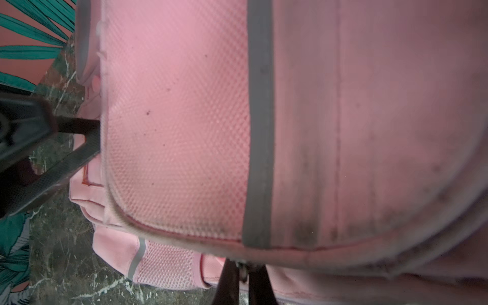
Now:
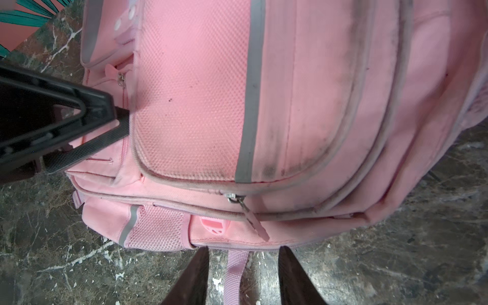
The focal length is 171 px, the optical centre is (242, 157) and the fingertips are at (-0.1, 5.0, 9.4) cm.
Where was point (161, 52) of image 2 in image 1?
[130, 47]
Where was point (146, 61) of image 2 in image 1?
[114, 63]
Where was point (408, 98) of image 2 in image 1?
out of view
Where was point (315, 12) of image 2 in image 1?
out of view
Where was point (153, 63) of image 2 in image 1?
[122, 64]
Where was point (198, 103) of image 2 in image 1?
[181, 113]
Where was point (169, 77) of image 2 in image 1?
[142, 80]
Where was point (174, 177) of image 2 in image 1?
[157, 227]
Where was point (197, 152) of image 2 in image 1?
[184, 190]
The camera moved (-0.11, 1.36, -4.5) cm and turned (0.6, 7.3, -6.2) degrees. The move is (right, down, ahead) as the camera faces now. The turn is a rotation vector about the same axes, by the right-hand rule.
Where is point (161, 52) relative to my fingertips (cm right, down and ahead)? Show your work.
Same point in image 1: (130, 47)
Lens distortion: small
Corrected for the turn = (130, 47) rotated by (-0.6, -7.3, 6.2) degrees = (111, 26)
Shift in x = 111 - 161 = -50 px
Pixels from centre = 111 - 242 = -131 px
Depth = (focal length * move right - pixels from centre * move ahead) / shift = (171 * (-0.11) - (-131) * (-4.5)) / (-50) = (-18.81 - 589.5) / (-50) = -608.31 / (-50) = 12.2 cm
Right of the camera: about -5.8 cm
Down from the camera: about -7.1 cm
Offset = (right, down, depth) - fingertips = (-5.8, -7.1, 12.2) - (-0.1, 5.0, 9.4) = (-5.7, -12.1, 2.8) cm
Would closing now pinch that exact spot? no
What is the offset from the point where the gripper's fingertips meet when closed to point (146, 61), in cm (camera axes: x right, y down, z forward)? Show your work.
Same point in image 1: (114, 63)
Lens distortion: small
Corrected for the turn = (114, 63) rotated by (-0.6, -7.3, 6.2) degrees = (90, 39)
Shift in x = 90 - 146 = -56 px
Pixels from centre = 90 - 242 = -152 px
Depth = (focal length * move right - pixels from centre * move ahead) / shift = (171 * (-0.11) - (-152) * (-4.5)) / (-56) = (-18.81 - 684) / (-56) = -702.81 / (-56) = 12.6 cm
Right of the camera: about -7.1 cm
Down from the camera: about -6.7 cm
Offset = (right, down, depth) - fingertips = (-7.1, -6.7, 12.6) - (-0.1, 5.0, 9.4) = (-7.0, -11.7, 3.2) cm
Would closing now pinch that exact spot? no
